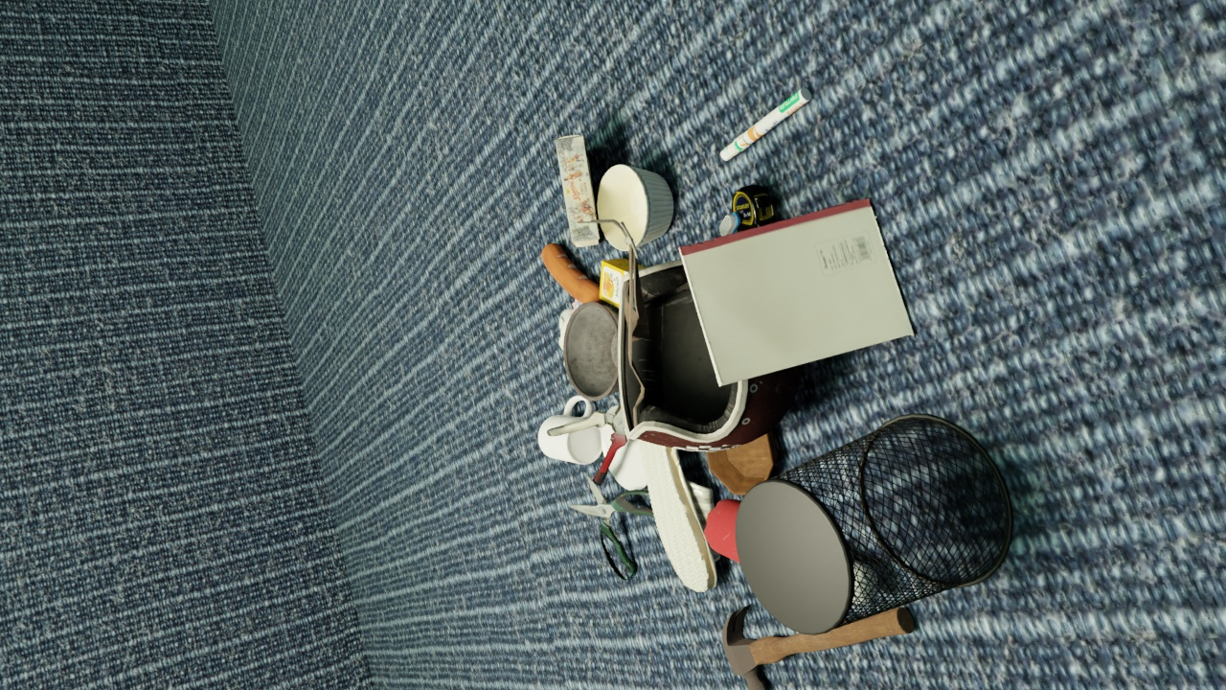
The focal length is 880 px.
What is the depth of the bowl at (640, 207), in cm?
120.0
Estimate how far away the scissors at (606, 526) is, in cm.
137.4
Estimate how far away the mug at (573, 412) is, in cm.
144.2
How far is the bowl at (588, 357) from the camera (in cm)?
130.6
